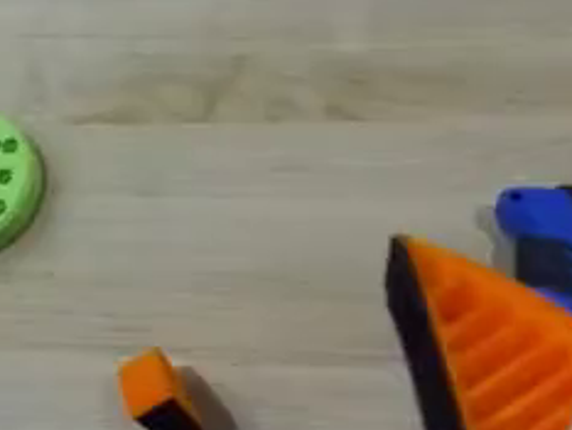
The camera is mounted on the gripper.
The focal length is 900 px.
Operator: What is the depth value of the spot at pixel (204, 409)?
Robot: roughly 44.8 cm
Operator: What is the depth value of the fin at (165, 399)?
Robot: roughly 36.5 cm
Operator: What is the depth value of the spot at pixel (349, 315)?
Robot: roughly 46.2 cm
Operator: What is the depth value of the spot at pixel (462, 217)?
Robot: roughly 47.7 cm
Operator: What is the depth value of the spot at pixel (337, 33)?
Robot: roughly 52.8 cm
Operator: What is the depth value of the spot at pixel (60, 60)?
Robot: roughly 54.0 cm
